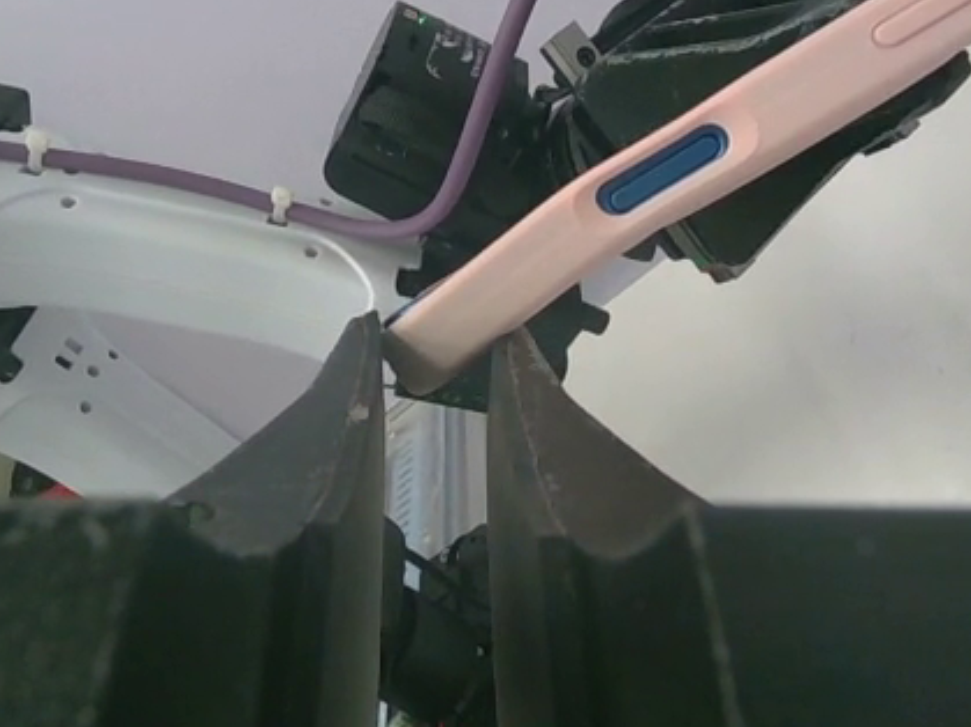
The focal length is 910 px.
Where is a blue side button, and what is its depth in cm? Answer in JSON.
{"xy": [689, 153], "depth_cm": 12.8}
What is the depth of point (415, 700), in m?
0.52
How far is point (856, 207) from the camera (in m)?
0.56
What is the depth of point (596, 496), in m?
0.08
